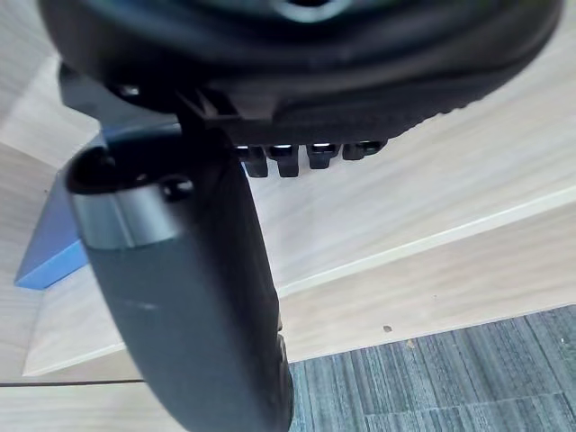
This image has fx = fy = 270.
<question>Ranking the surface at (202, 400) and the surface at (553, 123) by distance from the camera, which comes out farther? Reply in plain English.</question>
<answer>The farther one is the surface at (553, 123).</answer>
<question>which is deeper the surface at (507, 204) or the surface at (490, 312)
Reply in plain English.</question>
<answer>the surface at (490, 312)</answer>
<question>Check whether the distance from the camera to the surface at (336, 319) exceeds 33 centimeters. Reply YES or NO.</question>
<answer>YES</answer>
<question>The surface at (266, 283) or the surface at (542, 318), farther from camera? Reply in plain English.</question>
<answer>The surface at (542, 318) sits farther back.</answer>
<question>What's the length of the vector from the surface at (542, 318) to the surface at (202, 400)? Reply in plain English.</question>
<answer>approx 58.4 centimeters</answer>
